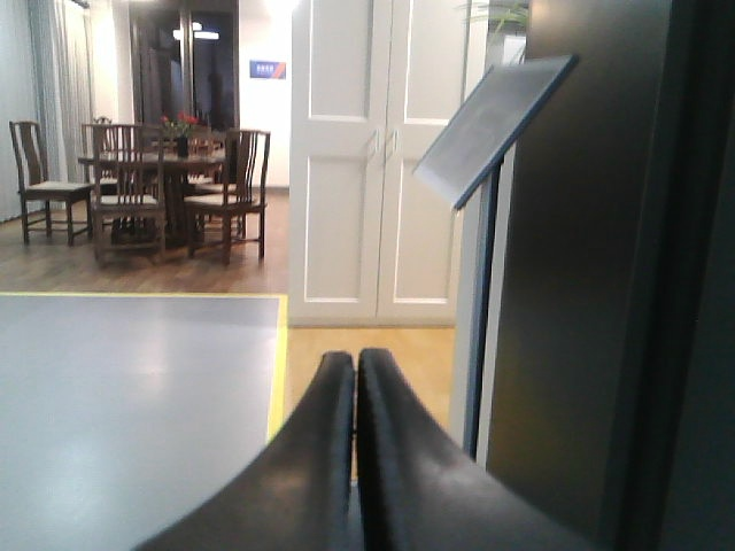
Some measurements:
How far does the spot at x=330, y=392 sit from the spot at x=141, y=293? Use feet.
It's about 11.0 feet.
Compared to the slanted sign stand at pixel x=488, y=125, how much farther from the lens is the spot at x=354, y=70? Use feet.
Something like 5.6 feet.
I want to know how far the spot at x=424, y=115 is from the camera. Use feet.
Roughly 8.3 feet.
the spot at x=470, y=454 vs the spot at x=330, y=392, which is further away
The spot at x=470, y=454 is further.
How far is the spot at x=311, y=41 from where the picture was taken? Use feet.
It's roughly 8.0 feet from the lens.
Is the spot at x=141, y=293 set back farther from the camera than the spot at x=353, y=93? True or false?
true
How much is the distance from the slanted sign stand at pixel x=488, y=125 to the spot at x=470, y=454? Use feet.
I get 1.8 feet.
